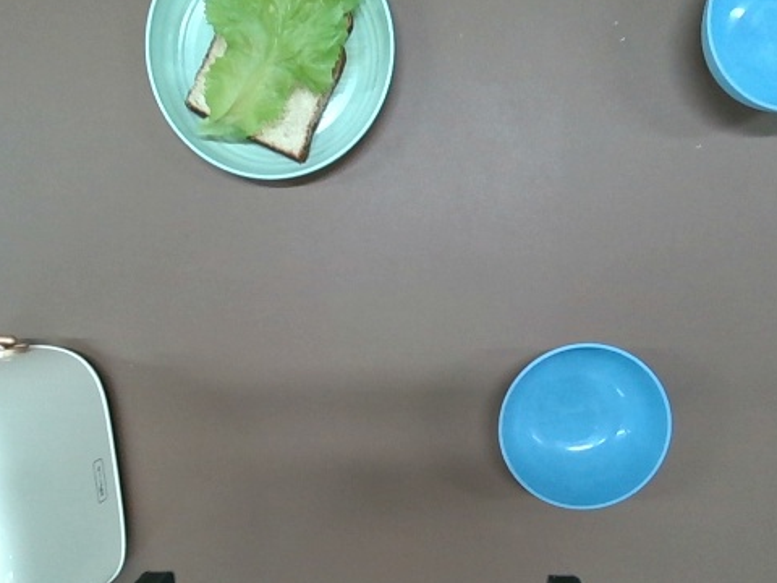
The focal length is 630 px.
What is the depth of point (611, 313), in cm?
52.4
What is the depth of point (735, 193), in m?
0.502
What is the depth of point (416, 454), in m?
0.555
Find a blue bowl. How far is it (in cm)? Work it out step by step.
Pixel: (586, 410)
Opposite edges: (499, 426), (670, 426)
Size in the image = 670 − 499 = 171 px
Actual size ≈ 13.3 cm
Depth = focal length × actual size / size in the image = 630 × 13.3 / 171 = 49.0 cm
